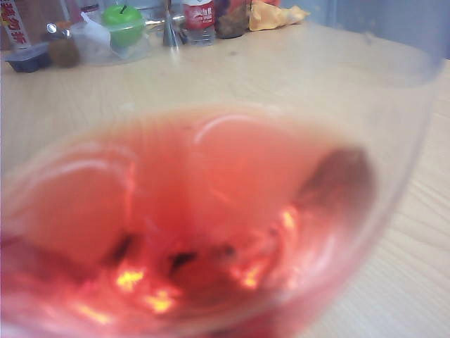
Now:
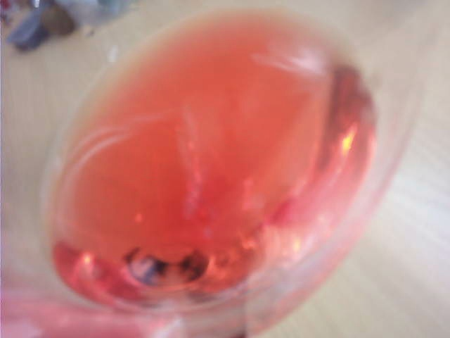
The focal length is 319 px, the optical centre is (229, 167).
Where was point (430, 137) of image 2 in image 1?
[427, 184]
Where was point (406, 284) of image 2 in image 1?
[408, 320]
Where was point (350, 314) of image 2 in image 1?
out of view
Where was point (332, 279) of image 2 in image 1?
[311, 305]
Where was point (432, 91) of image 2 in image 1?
[426, 151]
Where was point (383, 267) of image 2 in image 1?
[378, 298]
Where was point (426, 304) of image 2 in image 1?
out of view
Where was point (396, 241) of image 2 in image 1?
[394, 273]
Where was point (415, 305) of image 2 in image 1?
out of view
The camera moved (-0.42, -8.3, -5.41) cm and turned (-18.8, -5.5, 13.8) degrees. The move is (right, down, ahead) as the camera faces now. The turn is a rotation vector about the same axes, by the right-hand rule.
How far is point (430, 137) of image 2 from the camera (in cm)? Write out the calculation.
Same point in image 1: (427, 184)
Lens distortion: small
With the camera's turn undone = (427, 184) rotated by (18.8, 5.5, -13.8) degrees = (472, 15)
Disparity in y = 15 − 137 = -122 px
Pixels from centre = 15 − 167 = -152 px
Depth = (focal length × move down − pixels from centre × move ahead) / disparity = (319 × (-8.3) − (-152) × (-5.41)) / (-122) = (-2647.7 − 822.32) / (-122) = -3470.02 / (-122) = 28.4 cm
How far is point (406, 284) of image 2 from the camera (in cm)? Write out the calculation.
Same point in image 1: (408, 320)
Lens distortion: small
With the camera's turn undone = (408, 320) rotated by (18.8, 5.5, -13.8) degrees = (454, 163)
Disparity in y = 163 − 284 = -121 px
Pixels from centre = 163 − 167 = -4 px
Depth = (focal length × move down − pixels from centre × move ahead) / disparity = (319 × (-8.3) − (-4) × (-5.41)) / (-121) = (-2647.7 − 21.64) / (-121) = -2669.34 / (-121) = 22.1 cm
